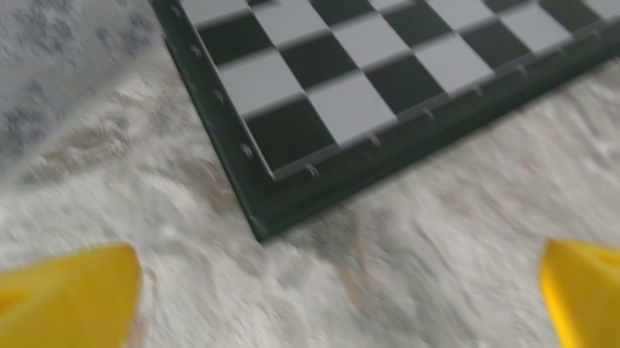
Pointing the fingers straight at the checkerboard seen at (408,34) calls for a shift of 4.9 centimetres to the right and 0.3 centimetres up.
